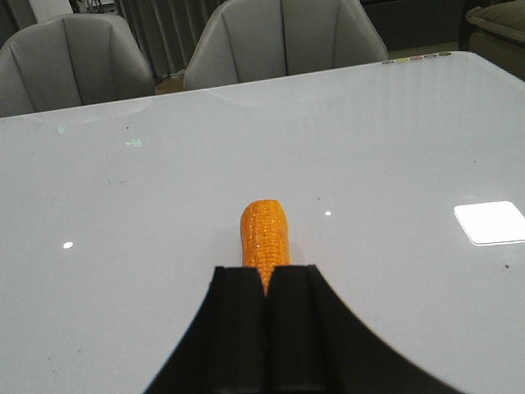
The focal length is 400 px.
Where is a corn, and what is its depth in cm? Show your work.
Position in the image: (265, 235)
Edges: (242, 247), (288, 245)
Span in pixels = √((288 - 242)² + (247 - 245)²) = 46 px
Physical span ≈ 3.9 cm
Distance from the camera = focal length × physical span / span in pixels = 400 × 3.9 / 46 = 33.9 cm
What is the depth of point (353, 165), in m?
0.501
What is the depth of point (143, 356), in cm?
30.6
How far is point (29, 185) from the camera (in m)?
0.600
